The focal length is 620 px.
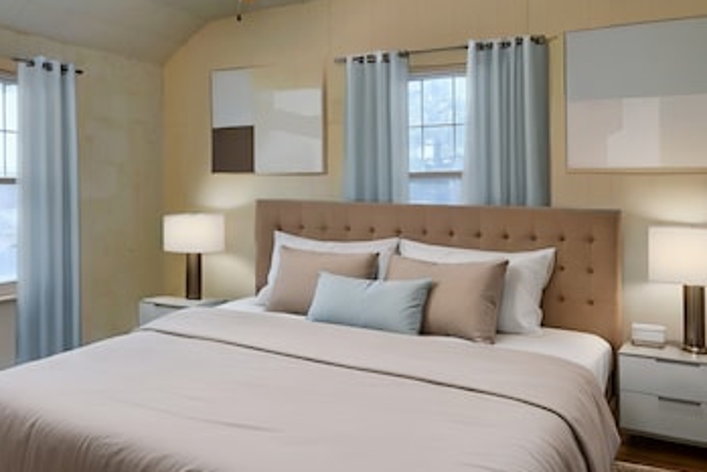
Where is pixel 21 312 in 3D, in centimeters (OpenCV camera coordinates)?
(-214, 50, 382)

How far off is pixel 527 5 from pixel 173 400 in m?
3.03

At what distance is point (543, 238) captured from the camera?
3.68 m

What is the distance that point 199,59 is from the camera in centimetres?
475

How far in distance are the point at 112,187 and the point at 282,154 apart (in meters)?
1.32

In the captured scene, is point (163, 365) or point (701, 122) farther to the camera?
point (701, 122)

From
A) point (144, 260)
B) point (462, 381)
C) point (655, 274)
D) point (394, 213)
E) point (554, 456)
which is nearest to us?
point (554, 456)

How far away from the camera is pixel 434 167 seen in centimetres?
411

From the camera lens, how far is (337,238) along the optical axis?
4.17 m

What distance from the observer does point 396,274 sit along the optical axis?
3.39m

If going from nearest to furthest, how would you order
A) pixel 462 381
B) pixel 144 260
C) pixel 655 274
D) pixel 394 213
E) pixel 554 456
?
1. pixel 554 456
2. pixel 462 381
3. pixel 655 274
4. pixel 394 213
5. pixel 144 260

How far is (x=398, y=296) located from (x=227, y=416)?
1318mm

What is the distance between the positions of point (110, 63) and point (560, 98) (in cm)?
310

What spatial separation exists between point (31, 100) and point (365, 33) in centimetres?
226

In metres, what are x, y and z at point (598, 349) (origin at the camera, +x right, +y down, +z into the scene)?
(1.16, 0.53, 3.28)

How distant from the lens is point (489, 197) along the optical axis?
3878 millimetres

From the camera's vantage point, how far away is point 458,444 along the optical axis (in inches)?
74.5

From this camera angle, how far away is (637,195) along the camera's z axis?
3.69 metres

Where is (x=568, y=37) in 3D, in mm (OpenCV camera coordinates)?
(1226, -1163, 3710)

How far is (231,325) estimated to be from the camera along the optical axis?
10.2 ft

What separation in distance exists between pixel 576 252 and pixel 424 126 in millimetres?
1194

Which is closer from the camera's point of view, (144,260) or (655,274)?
(655,274)

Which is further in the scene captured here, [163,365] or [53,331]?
[53,331]
